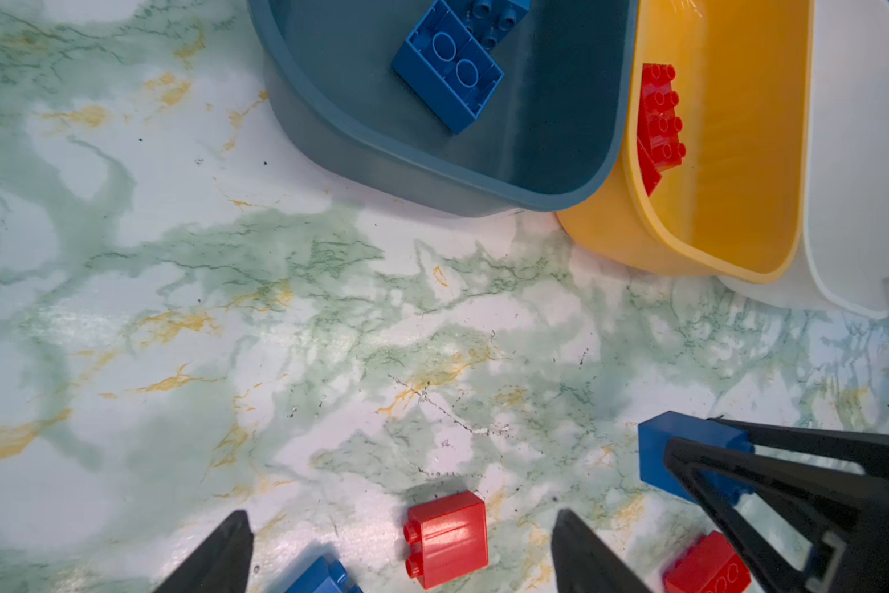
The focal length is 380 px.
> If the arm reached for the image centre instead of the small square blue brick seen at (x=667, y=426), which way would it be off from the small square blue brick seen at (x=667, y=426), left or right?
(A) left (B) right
(A)
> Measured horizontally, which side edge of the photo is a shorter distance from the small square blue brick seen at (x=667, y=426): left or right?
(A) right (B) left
(A)
